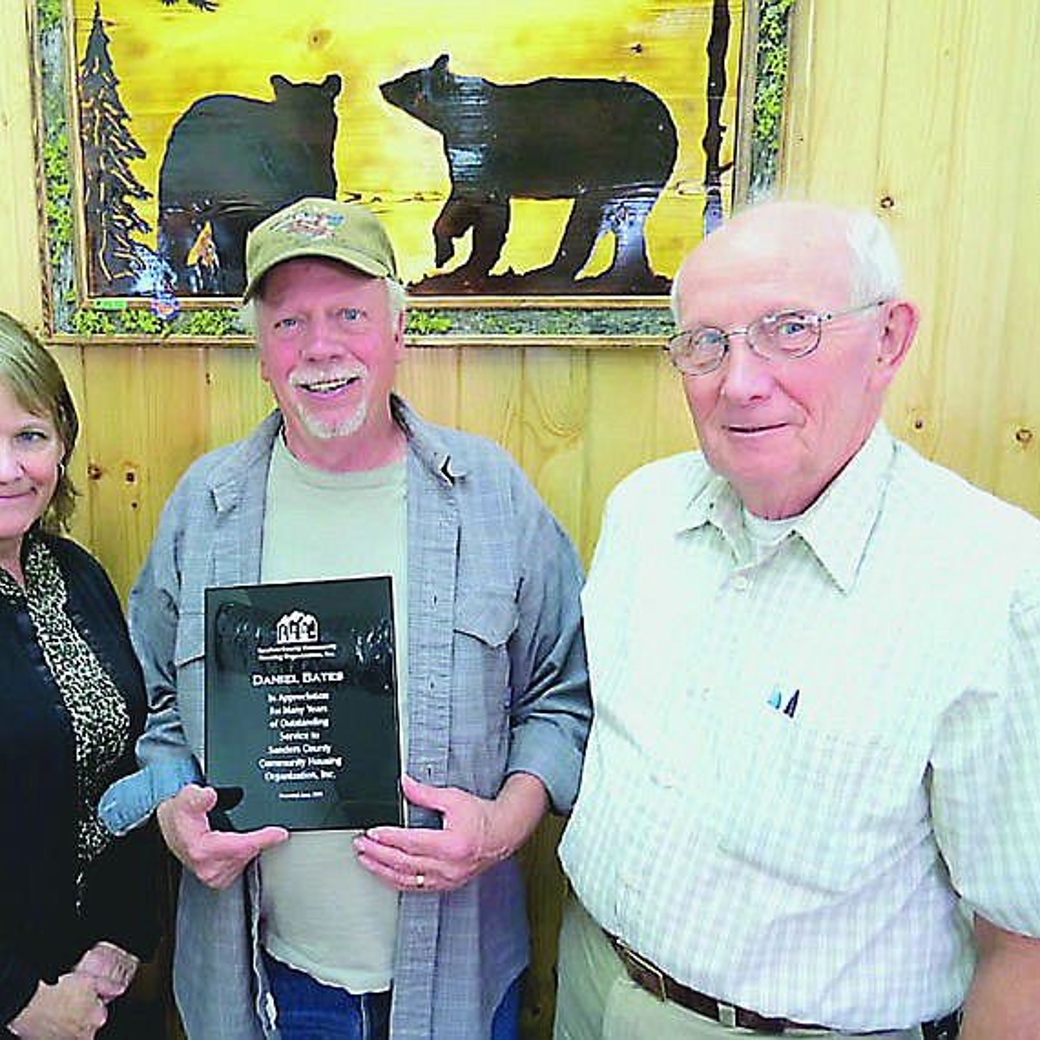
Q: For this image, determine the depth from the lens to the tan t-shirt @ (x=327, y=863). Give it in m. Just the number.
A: 1.504
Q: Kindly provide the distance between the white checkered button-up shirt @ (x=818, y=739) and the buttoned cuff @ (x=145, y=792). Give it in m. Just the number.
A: 0.686
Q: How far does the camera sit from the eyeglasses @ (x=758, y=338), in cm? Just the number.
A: 123.4
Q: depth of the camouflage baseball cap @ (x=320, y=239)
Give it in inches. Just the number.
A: 57.4
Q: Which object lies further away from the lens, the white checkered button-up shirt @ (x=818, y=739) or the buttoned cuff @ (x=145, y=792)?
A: buttoned cuff
